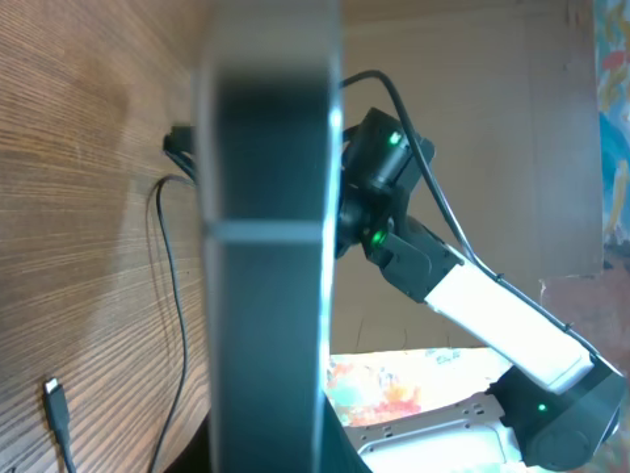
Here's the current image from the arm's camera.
true distance pixel (572,114) to pixel (536,200) - 21 centimetres
lens-to-pixel (495,187) distance - 101 centimetres
depth of pixel (93,158) - 29 centimetres
nearer to lens (pixel (193,393) / pixel (572,114)) - Pixel (193,393)
pixel (536,200) z-depth - 102 centimetres
dist pixel (339,308) to pixel (495,187) - 46 centimetres
estimated 3D distance, pixel (545,71) to pixel (193,393) - 101 centimetres
lens-to-pixel (339,308) distance - 106 centimetres
